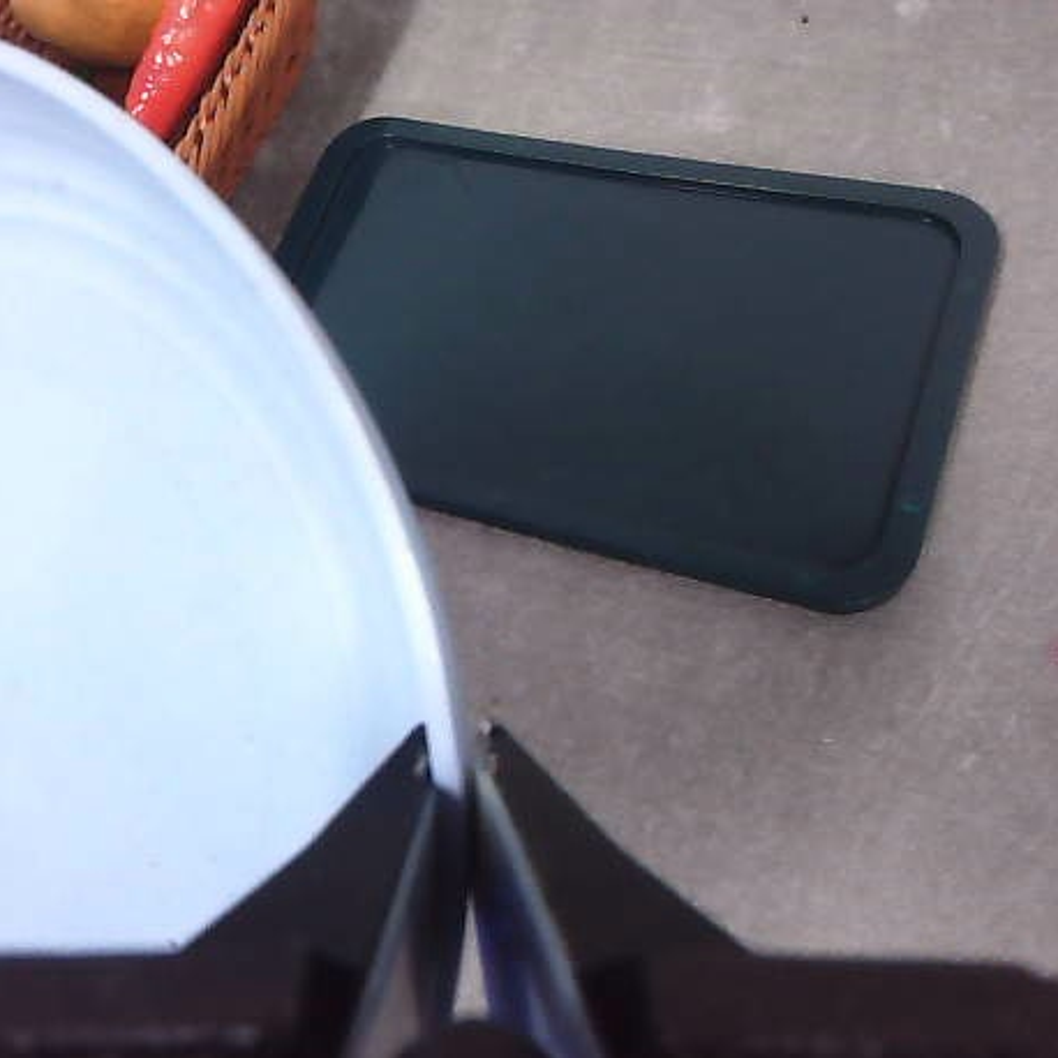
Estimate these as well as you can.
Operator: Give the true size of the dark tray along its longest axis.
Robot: 10.6 inches
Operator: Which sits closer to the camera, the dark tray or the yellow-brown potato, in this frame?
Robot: the dark tray
